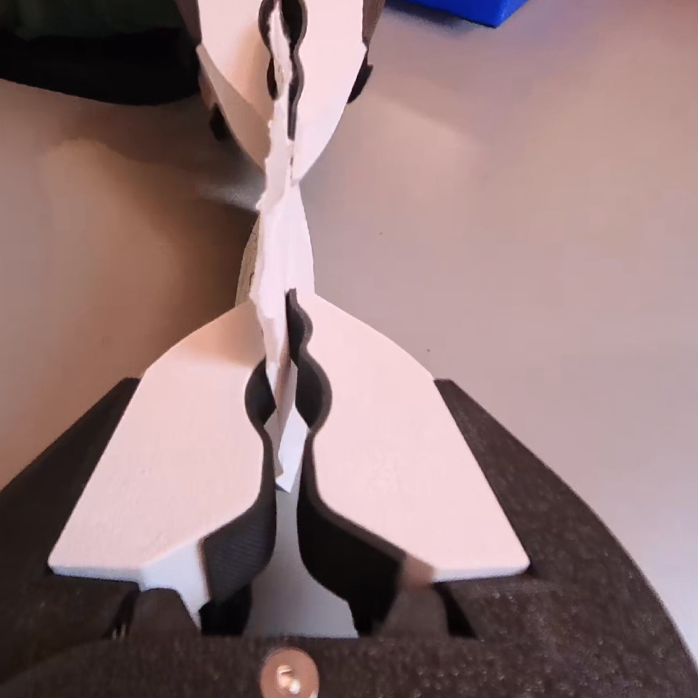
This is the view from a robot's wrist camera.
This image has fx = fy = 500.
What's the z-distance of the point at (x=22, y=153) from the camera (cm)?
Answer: 26.3 centimeters
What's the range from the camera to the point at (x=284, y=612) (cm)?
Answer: 15.5 centimeters
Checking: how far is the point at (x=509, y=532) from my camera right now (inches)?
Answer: 2.9 inches
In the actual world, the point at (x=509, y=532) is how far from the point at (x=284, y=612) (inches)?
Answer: 4.3 inches
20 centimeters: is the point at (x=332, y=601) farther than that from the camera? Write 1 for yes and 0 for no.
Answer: 0
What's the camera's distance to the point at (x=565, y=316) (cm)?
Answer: 21.9 centimeters
